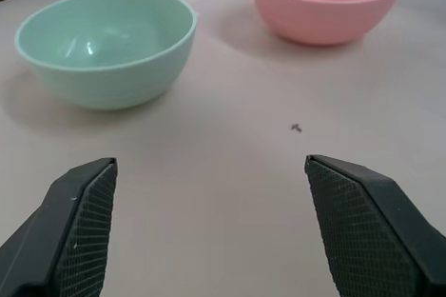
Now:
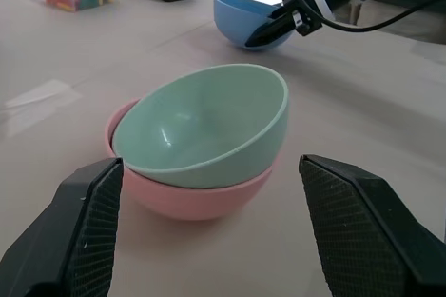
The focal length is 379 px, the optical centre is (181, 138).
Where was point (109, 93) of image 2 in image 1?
[226, 13]
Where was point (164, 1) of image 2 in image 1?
out of view
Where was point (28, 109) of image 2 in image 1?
hidden
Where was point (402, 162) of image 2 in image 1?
out of view
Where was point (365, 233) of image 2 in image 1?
on the gripper
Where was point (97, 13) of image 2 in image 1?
out of view
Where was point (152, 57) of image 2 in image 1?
out of view
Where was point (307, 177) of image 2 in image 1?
on the gripper
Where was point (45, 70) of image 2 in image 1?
out of view
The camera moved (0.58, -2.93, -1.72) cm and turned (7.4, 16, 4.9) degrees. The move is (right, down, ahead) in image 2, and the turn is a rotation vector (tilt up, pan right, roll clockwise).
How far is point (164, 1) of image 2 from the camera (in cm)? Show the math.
In image 1: out of view, so can't triangulate
Estimated depth: about 77.2 cm
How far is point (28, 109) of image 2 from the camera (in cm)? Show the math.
In image 1: hidden, so can't triangulate
Estimated depth: about 40.2 cm
